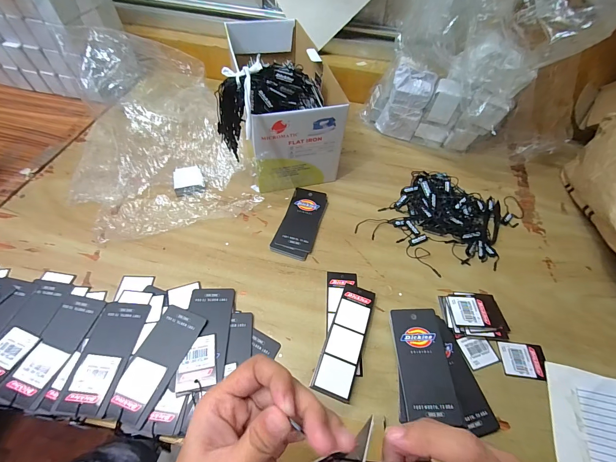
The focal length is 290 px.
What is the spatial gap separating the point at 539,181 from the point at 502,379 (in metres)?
0.362

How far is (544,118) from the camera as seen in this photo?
425 mm

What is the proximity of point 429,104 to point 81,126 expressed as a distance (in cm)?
60.6

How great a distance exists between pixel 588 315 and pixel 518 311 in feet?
0.301

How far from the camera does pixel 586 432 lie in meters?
0.281

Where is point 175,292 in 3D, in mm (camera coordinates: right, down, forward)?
(-157, 72, 346)

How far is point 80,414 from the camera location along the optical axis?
0.878 feet

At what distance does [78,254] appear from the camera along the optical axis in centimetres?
36.8

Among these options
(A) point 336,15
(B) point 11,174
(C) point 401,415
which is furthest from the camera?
(A) point 336,15

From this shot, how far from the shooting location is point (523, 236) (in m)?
0.430

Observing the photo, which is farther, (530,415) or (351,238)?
(351,238)

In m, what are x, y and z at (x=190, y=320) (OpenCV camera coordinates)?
(-0.129, 0.098, 0.321)

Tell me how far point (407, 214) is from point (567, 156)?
358 mm

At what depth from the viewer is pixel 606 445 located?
0.273 metres

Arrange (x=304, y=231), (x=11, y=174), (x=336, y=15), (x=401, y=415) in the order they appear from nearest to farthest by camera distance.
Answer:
(x=401, y=415)
(x=304, y=231)
(x=11, y=174)
(x=336, y=15)

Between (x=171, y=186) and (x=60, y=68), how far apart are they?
1.157ft

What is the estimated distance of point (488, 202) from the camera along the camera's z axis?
1.498 ft

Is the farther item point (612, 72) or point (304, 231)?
point (612, 72)

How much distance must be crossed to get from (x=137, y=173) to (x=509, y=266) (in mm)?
536

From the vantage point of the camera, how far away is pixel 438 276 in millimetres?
383

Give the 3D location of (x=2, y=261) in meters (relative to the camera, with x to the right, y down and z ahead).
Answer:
(-0.373, 0.037, 0.357)

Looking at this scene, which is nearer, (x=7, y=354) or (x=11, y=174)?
(x=7, y=354)

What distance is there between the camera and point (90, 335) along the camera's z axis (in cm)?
30.9
